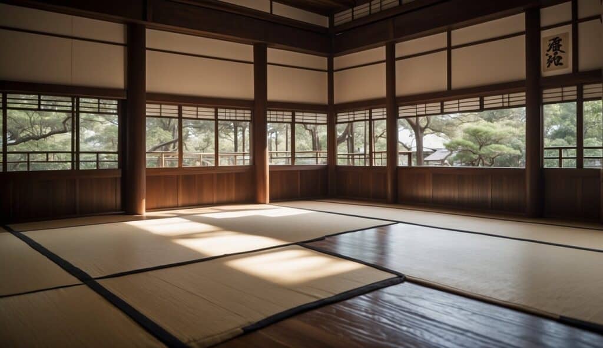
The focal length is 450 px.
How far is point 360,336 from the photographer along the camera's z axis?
223cm

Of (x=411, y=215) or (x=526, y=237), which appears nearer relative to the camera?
(x=526, y=237)

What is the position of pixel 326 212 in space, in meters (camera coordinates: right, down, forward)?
(0.39, 0.60, 7.01)

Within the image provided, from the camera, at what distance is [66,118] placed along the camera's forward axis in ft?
21.0

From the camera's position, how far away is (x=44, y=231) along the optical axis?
5258 millimetres

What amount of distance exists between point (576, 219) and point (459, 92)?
8.35 ft

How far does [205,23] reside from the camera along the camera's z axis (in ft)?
23.9

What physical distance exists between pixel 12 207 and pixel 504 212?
6.92 m

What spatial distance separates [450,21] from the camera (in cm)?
701

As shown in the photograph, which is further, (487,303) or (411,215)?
(411,215)

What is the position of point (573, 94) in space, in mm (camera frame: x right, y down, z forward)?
(3615, -1059, 5938)

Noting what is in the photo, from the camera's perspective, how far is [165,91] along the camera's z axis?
7.28 m

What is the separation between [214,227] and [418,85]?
4.48 m

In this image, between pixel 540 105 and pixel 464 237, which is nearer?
pixel 464 237

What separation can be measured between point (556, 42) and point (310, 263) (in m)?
4.84

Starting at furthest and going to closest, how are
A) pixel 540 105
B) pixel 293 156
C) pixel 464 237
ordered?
pixel 293 156
pixel 540 105
pixel 464 237

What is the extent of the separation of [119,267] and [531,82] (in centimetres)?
568

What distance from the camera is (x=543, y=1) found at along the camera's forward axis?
6016 mm

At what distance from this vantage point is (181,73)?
745cm

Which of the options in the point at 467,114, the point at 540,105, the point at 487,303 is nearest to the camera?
the point at 487,303

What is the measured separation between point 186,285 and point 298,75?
6.49 m

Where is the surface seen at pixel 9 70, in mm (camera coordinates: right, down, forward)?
(-3804, -1345, 5820)

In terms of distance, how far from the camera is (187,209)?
7.32m
